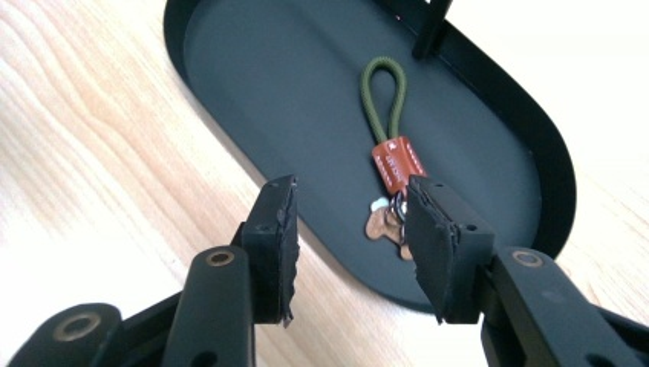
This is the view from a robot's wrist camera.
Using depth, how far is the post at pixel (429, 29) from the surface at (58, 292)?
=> My estimate is 29.1 cm.
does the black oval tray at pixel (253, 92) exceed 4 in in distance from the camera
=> Yes
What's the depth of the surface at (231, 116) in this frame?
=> Estimated at 23.2 cm.
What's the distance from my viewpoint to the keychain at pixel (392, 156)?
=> Roughly 21.5 cm from the viewpoint.
